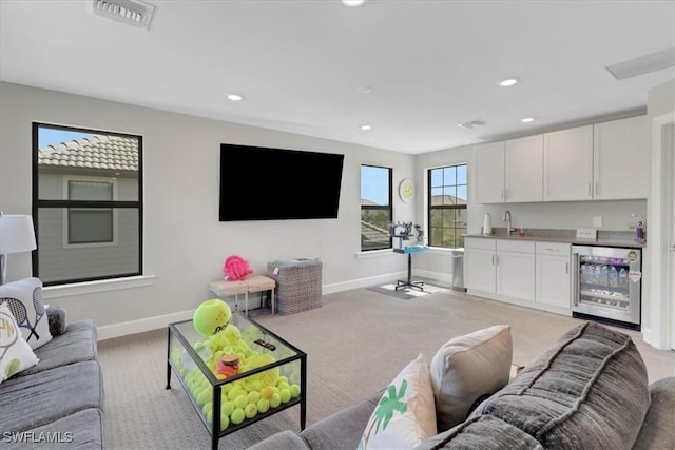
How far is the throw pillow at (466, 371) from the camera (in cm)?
94.4
